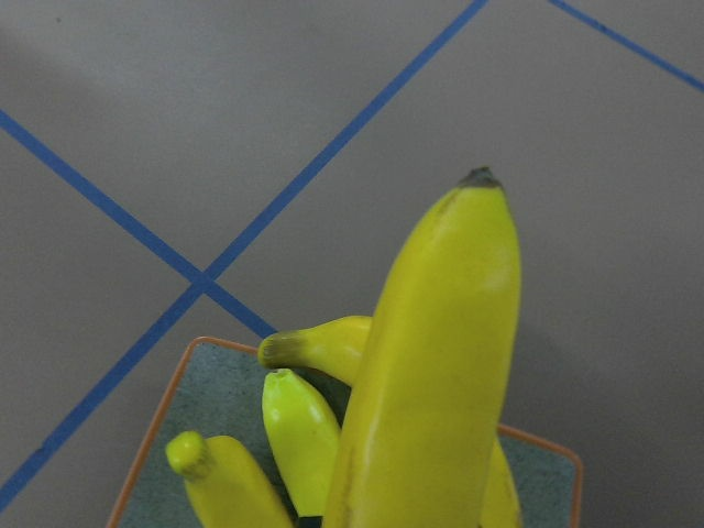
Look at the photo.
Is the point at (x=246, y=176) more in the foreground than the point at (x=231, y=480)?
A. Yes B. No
B.
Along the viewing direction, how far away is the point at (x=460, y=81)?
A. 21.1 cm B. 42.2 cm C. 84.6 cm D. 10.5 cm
B.
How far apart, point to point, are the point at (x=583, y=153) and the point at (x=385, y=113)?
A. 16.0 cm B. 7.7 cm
A.
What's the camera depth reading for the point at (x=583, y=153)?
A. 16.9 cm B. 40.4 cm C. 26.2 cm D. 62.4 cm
B.
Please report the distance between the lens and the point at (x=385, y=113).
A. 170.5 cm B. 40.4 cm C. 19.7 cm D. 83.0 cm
B.
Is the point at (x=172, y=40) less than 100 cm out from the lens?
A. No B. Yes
B.
